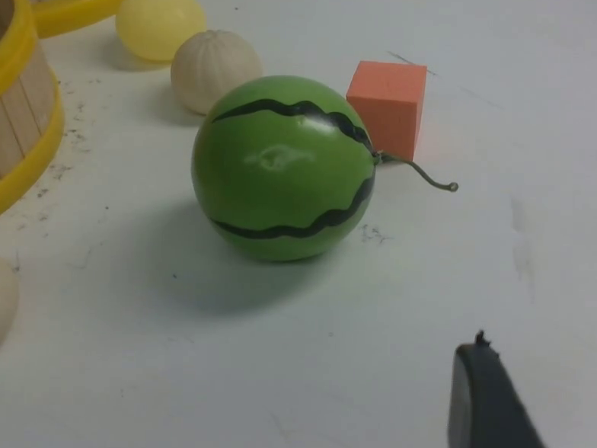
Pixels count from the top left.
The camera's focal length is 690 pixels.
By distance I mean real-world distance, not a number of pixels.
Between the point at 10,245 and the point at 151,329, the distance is 9 centimetres.
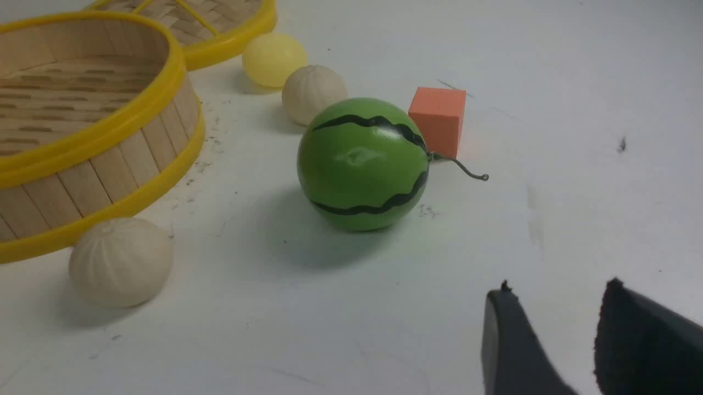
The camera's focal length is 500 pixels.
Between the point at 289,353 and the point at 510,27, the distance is 38 centimetres.
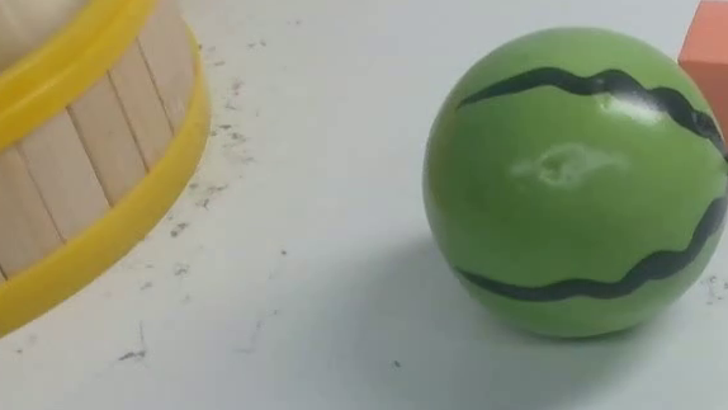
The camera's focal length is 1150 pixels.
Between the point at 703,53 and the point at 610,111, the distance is 8 centimetres.
